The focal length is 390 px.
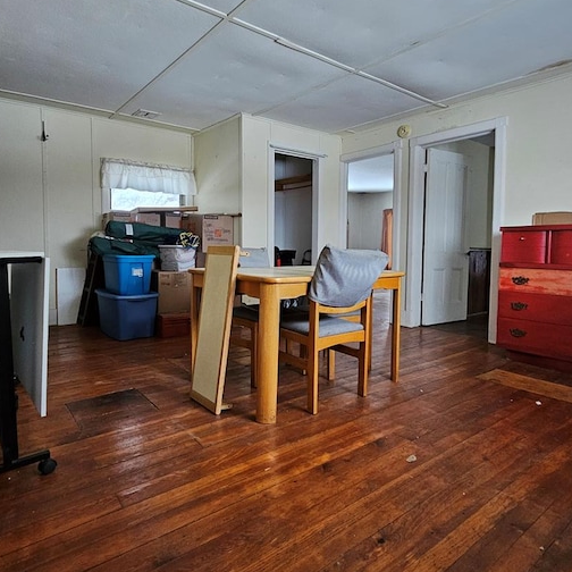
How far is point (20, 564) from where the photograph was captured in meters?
1.15

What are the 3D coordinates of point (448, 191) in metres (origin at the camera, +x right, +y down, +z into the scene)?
(1.93, -1.14, 4.74)

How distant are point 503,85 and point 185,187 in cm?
359

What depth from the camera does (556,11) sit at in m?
2.41

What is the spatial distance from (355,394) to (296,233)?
18.7 feet

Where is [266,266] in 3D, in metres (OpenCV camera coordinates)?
(-0.16, -0.16, 3.10)

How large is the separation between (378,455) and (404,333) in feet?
8.63

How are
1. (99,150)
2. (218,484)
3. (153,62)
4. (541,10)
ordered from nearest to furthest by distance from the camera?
(218,484) < (541,10) < (153,62) < (99,150)

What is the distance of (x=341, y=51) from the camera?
291 centimetres

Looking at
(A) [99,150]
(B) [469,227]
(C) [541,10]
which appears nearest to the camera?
(C) [541,10]

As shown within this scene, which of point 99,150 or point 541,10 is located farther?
point 99,150

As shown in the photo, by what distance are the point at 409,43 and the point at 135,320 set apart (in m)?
3.24

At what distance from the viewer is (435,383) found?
276 centimetres

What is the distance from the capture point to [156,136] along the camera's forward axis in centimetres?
474

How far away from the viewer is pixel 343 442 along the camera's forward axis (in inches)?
75.6

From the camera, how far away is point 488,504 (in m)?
1.51

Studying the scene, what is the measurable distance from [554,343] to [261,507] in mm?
2729

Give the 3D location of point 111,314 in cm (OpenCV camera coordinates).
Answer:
(-168, 27, 372)

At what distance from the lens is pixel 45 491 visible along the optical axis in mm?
1476

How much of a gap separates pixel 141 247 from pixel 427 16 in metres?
3.11

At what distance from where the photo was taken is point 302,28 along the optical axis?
2.57m

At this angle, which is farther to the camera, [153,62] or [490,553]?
[153,62]

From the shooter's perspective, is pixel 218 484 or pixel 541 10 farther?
pixel 541 10
